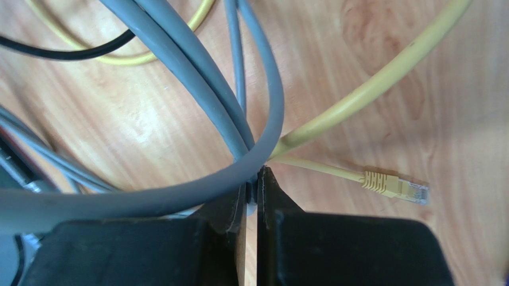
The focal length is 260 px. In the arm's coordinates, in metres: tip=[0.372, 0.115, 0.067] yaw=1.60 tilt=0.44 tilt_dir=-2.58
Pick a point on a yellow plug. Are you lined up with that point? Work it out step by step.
Yellow plug: at (380, 183)
Where the gripper would land: (266, 133)
Gap right in the image ≈ 0.084 m
Gap up in the image ≈ -0.027 m
Image right, in the arm's axes = (cos(yaw), sin(yaw)) = (cos(1.60), sin(1.60)) = (-0.029, 1.000)
Image up, in the arm's axes = (-sin(yaw), cos(yaw)) = (-1.000, -0.029)
Move = gap right × image right + gap up × image up = 0.084 × (-0.029, 1.000) + (-0.027) × (-1.000, -0.029) = (0.025, 0.085) m
Goal = tip + move = (0.372, 0.115) + (0.025, 0.085) = (0.397, 0.200) m
Length of the move = √(0.025² + 0.085²) = 0.089 m
Lined up (within 0.02 m)? 0.089 ≥ 0.02, so no
